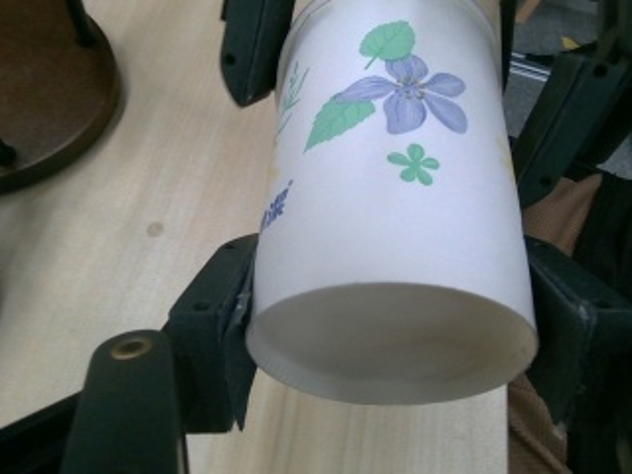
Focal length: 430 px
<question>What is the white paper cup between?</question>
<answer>The white paper cup is between the black fingers of the gripper.</answer>
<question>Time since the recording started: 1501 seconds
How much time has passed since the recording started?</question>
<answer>1501 seconds have passed since the recording started.</answer>
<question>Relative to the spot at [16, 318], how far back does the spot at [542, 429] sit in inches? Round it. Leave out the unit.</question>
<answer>3</answer>
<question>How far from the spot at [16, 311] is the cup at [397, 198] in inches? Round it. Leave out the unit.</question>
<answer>6</answer>
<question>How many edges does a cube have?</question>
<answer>12 edges</answer>
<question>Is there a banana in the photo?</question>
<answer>No, there is no banana in the photo.</answer>
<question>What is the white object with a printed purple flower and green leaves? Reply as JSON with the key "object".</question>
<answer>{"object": "paper cup"}</answer>
